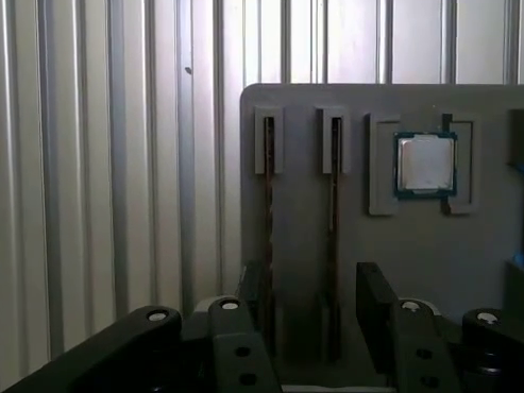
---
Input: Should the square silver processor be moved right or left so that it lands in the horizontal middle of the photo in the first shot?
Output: Left.
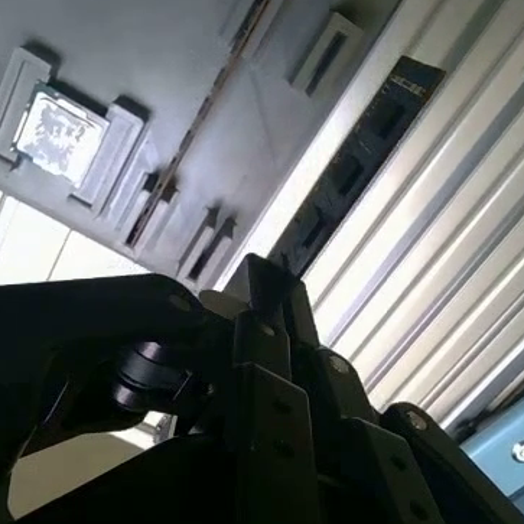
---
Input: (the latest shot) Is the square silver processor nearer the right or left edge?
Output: Left.
